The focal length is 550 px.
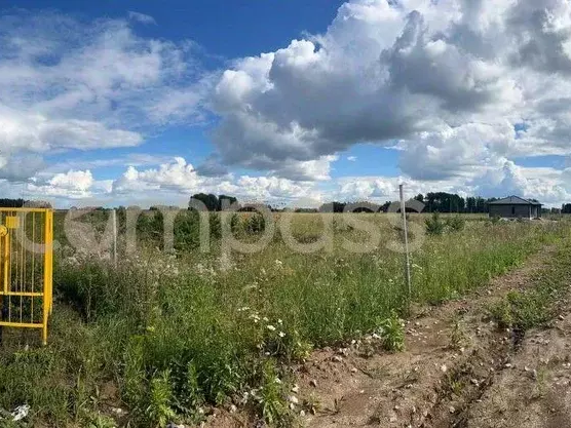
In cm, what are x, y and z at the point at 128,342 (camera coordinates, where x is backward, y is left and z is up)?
(-562, 166, -136)

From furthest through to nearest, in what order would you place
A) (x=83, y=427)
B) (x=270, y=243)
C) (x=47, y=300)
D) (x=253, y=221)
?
(x=253, y=221) → (x=270, y=243) → (x=47, y=300) → (x=83, y=427)

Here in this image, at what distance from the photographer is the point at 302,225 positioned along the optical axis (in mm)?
15584

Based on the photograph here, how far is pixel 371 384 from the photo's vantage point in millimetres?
5672

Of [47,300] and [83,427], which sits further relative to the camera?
[47,300]

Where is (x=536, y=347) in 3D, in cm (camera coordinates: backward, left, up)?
(-682, -292, -157)

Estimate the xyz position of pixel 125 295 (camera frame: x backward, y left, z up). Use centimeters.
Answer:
(-664, 200, -102)

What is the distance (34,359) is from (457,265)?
26.1 ft

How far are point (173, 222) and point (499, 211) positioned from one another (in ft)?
203

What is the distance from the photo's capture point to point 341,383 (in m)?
5.61

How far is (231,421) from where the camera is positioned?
189 inches

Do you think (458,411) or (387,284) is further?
(387,284)

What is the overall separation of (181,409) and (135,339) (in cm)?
113

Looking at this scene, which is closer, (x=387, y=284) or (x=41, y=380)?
(x=41, y=380)

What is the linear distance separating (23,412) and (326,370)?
2971 mm

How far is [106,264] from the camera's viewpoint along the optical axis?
23.9 ft

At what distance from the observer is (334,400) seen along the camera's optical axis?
5.28m

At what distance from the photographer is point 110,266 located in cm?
716

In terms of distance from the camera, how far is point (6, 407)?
15.7 feet

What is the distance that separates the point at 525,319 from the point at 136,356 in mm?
5314

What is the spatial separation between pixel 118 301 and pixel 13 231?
1.80 meters

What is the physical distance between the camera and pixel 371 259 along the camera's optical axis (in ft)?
34.9

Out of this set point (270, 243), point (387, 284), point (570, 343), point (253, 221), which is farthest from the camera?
point (253, 221)
